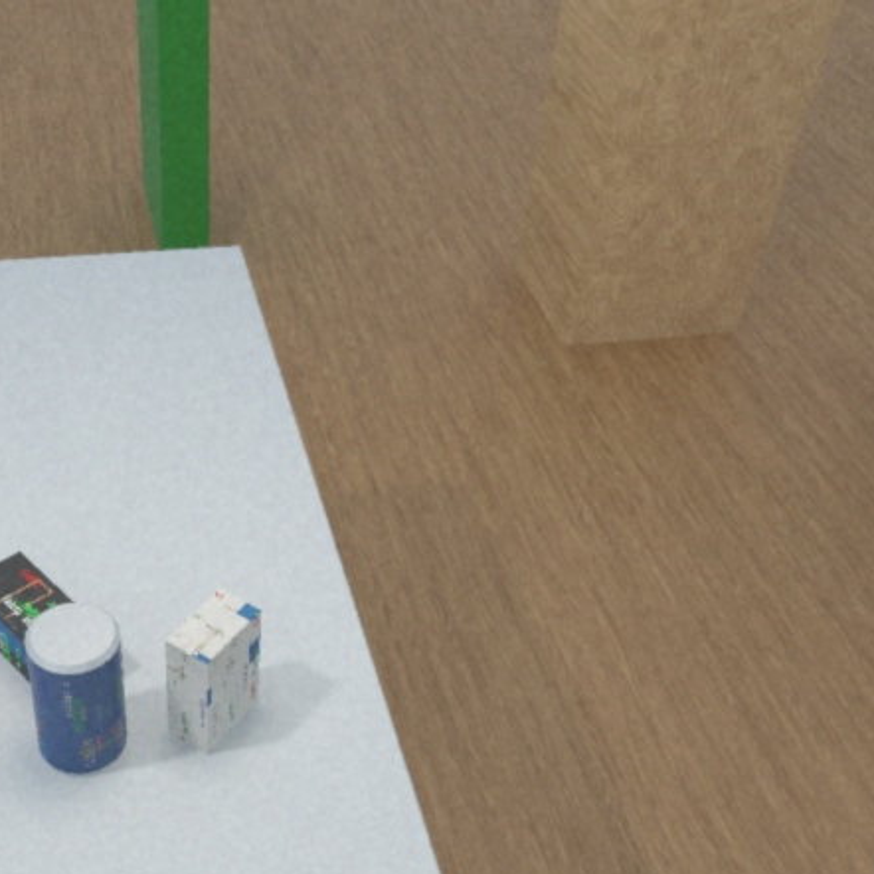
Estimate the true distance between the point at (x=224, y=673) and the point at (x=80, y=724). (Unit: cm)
11
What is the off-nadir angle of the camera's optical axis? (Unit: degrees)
51
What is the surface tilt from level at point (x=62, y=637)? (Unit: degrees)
0
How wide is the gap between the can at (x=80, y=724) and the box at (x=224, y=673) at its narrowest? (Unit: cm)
3
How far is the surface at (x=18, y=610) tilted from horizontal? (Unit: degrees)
0
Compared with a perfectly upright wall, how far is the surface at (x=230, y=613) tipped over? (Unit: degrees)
90
